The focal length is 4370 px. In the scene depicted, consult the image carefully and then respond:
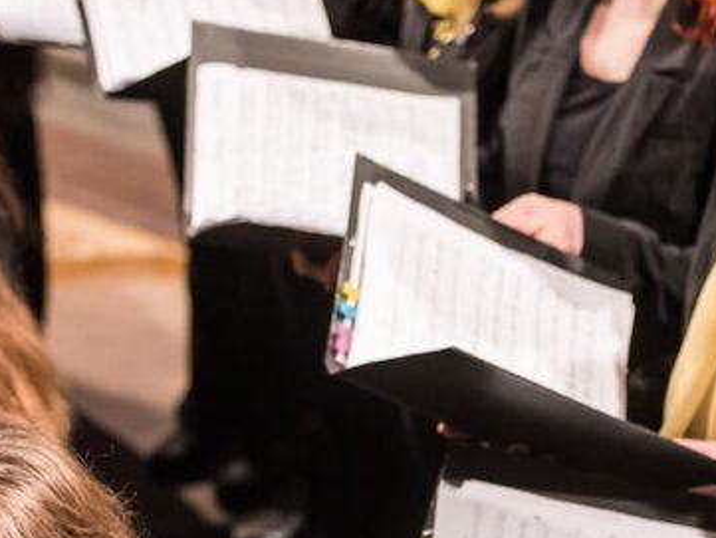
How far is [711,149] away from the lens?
587 cm

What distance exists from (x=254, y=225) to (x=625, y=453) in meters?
0.99

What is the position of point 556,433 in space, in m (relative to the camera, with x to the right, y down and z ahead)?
(0.21, 0.18, 4.71)

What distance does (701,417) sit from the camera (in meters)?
5.40

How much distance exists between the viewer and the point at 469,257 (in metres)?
5.22

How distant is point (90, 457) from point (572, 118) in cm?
96

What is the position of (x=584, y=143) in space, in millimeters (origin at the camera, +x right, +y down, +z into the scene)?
(318, -176, 6141)

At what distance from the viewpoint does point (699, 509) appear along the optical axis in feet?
15.8

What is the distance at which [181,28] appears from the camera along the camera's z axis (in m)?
6.46

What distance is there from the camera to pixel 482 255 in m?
5.26

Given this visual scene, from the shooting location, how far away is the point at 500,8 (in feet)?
22.1

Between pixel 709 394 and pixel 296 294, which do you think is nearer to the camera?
pixel 709 394

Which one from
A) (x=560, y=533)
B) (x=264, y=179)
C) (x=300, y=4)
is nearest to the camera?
(x=560, y=533)

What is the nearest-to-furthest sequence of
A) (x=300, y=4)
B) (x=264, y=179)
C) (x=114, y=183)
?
(x=264, y=179) < (x=300, y=4) < (x=114, y=183)

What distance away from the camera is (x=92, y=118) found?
45.4 ft

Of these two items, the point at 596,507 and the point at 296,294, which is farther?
the point at 296,294

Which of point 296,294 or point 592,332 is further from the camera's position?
point 296,294

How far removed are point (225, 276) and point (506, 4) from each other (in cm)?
239

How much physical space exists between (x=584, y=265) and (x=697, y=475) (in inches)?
29.2

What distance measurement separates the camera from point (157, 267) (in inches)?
462

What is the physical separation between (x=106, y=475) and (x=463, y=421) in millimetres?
1590

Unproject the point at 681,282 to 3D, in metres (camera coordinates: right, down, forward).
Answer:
(0.43, 0.02, 5.77)

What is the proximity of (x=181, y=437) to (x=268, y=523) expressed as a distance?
0.45 m
